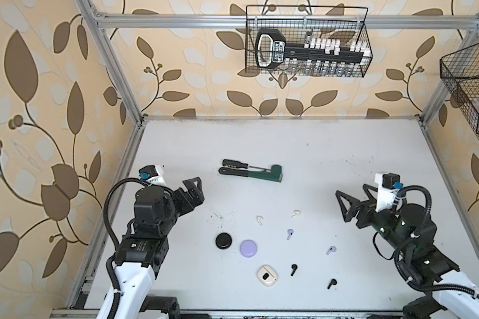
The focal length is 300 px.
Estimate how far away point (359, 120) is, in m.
1.23
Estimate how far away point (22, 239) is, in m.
0.69
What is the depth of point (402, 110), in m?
1.24
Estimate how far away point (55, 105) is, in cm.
79.9
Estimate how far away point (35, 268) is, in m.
0.73
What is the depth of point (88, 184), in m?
0.95
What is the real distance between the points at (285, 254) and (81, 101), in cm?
76.5
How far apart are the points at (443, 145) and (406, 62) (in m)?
0.38
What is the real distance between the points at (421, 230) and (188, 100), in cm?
92.7
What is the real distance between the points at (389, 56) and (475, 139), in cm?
42.1
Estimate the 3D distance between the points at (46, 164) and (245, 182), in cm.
56.6
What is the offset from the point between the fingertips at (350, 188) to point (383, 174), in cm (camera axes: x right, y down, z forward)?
4.4, -4.6, -10.6
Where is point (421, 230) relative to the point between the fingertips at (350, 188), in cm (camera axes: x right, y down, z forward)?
7.2, 5.1, -21.7
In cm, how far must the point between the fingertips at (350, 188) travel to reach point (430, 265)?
25.6
